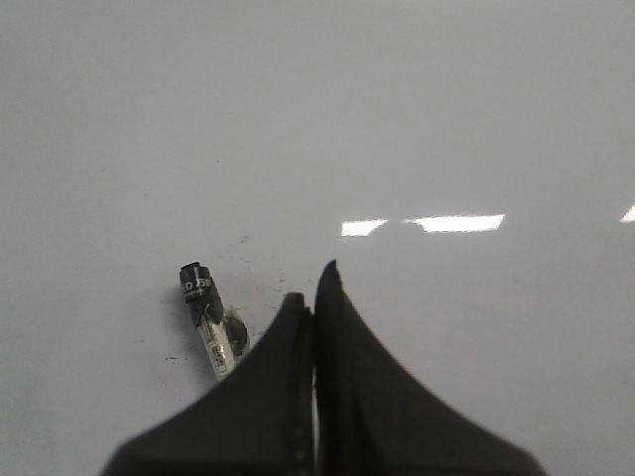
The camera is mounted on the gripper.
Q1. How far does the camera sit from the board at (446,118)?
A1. 0.369 meters.

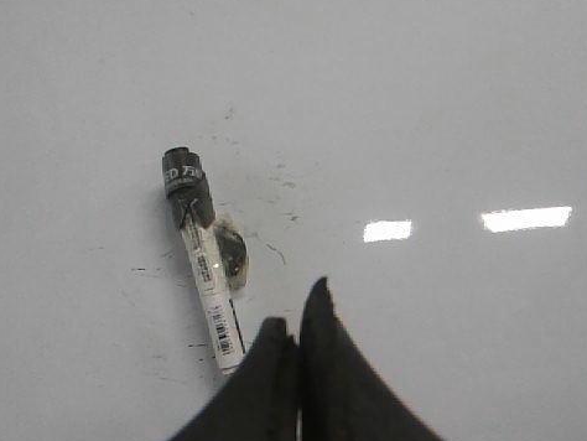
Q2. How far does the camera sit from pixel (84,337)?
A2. 0.320 meters.

